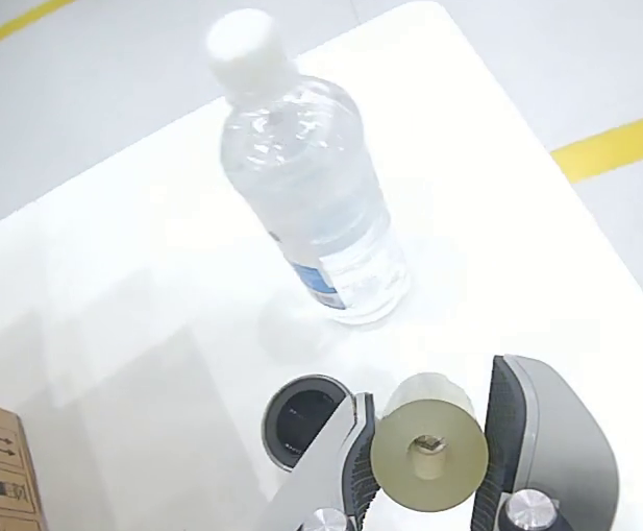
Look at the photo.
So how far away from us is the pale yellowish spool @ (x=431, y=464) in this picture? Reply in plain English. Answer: 9.8 centimetres or so.
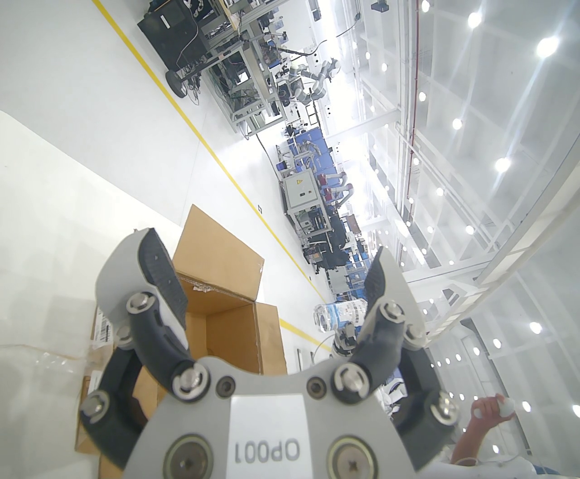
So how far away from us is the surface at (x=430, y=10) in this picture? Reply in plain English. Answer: 329.9 centimetres or so.
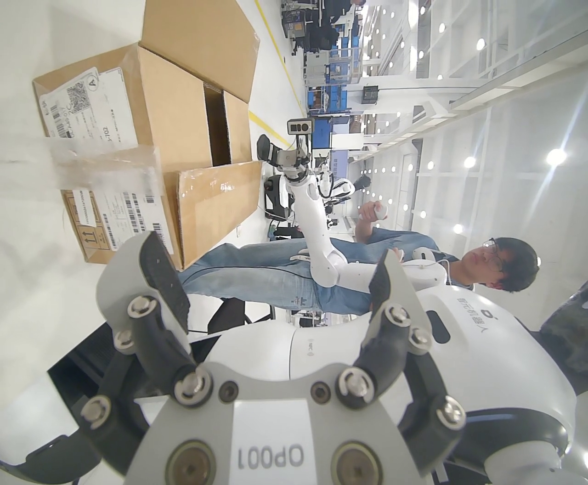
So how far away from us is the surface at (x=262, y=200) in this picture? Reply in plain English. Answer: 326.1 centimetres or so.
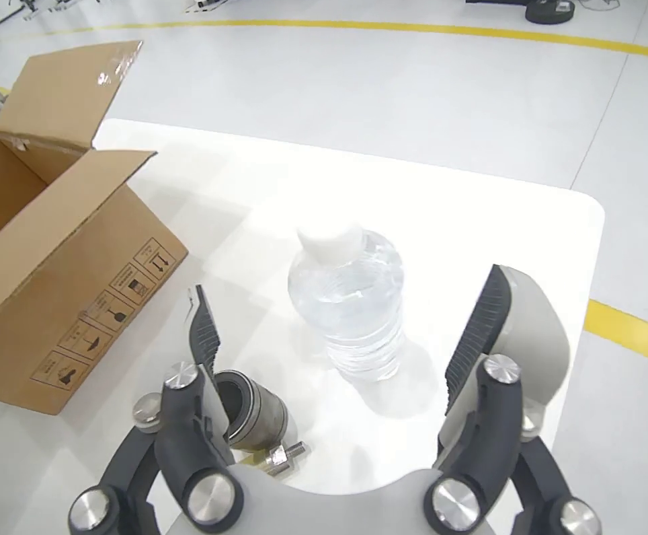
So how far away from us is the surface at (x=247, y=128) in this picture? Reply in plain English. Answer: 169.1 centimetres or so.
